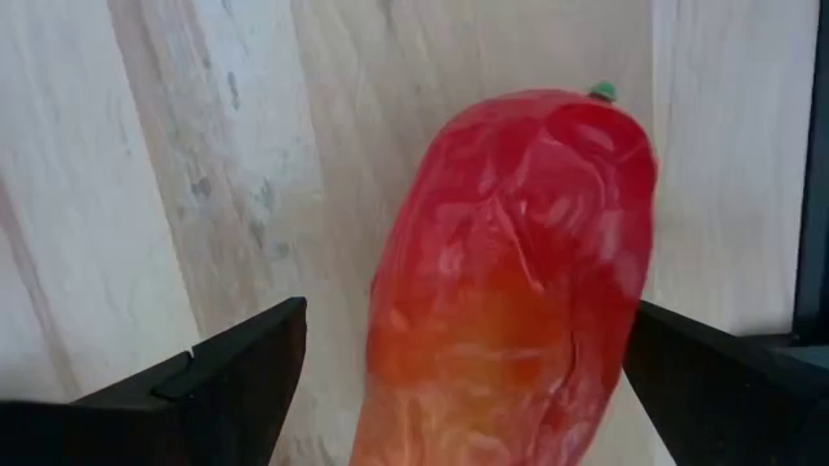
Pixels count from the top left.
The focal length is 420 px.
**Question:** i need the depth for the long red-orange fruit
[centimetres]
**Answer:** 8 centimetres from the camera.

**Question:** My camera shows the long red-orange fruit; should I move up or down in this frame to point straight at it?
**Answer:** The answer is up.

**Question:** Estimate the left/right move needed to align the gripper with the long red-orange fruit. [centimetres]
**Answer:** From here, 1 centimetre to the right.

